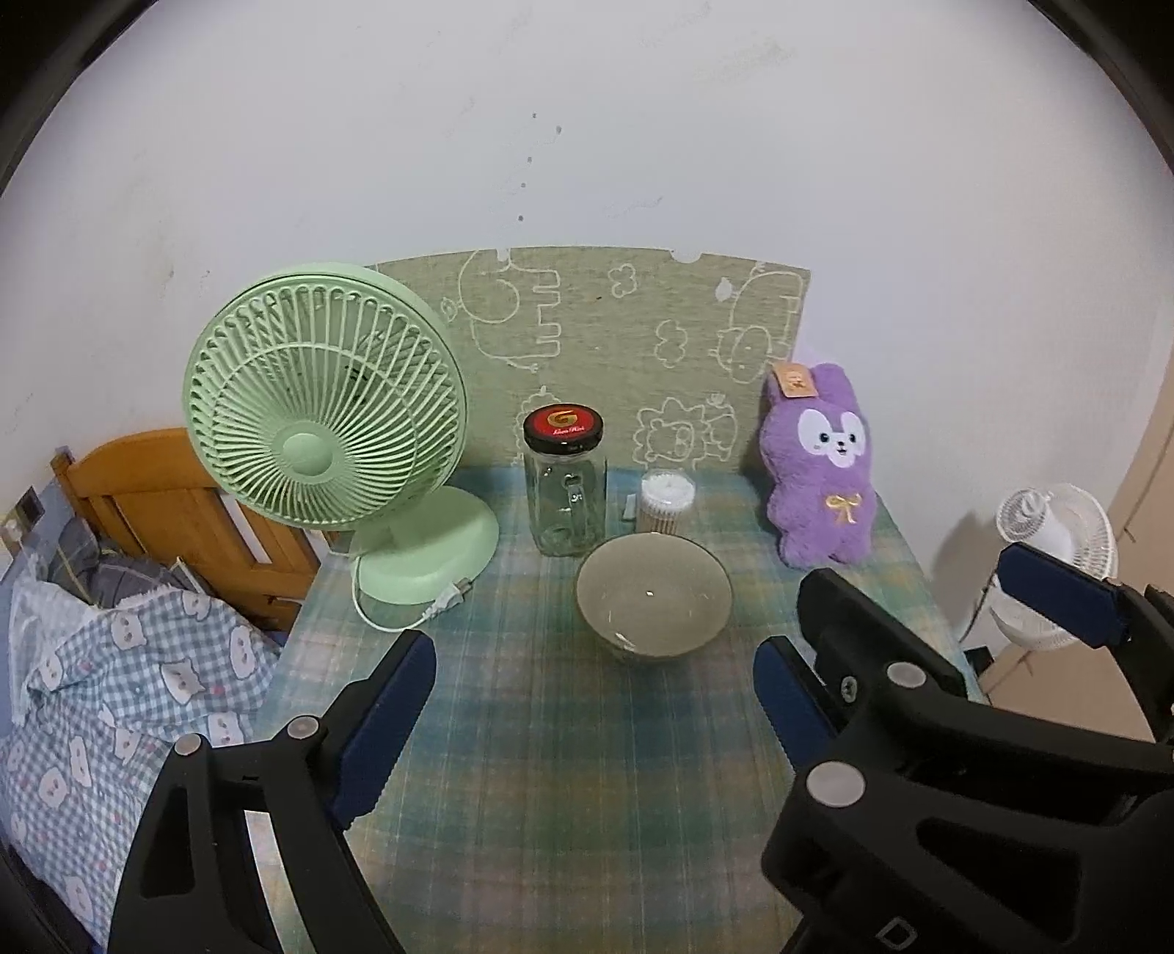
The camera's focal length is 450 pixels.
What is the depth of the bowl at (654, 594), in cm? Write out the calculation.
True size ≈ 12.4 cm
Edges: (576, 595), (731, 595)
Size in pixels = 731 - 576 = 155 px
Distance = focal length × true size / size in pixels = 450 × 12.4 / 155 = 36.0 cm
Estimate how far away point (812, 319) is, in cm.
42.6
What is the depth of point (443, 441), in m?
0.303
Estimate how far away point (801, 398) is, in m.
0.429
